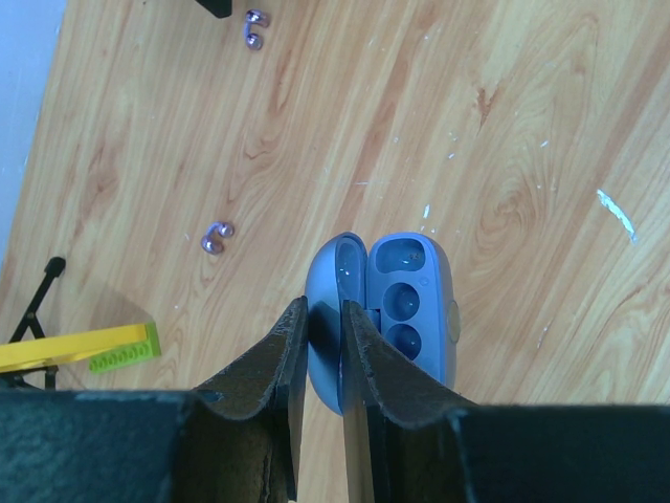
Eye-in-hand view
What's the spatial distance between the spot at pixel (52, 416) and the spot at pixel (338, 385)? Measure in m.
0.108 m.
Tell me how far into the scene the spot at pixel (602, 111) sits, measured from the camera. Measure in m.
0.249 m.
If I'm looking through this camera, how far away is the spot at pixel (338, 385)? Measure in m.
0.136 m.
The spot at pixel (52, 416) vs the spot at pixel (442, 38): is the first one farther from the camera? (Y/N)
N.
Let me check the distance from the spot at pixel (399, 354) to the spot at pixel (442, 38). Measure in m.
0.260 m.
Measure how far the spot at pixel (443, 220) and the spot at pixel (322, 418) are from each other. Measure in m.
0.166 m.
Which one is closer up, the spot at pixel (443, 220) or the spot at pixel (399, 354)?
The spot at pixel (399, 354).
Estimate the distance from the camera to the spot at pixel (322, 418). Measure in m.
0.329 m.
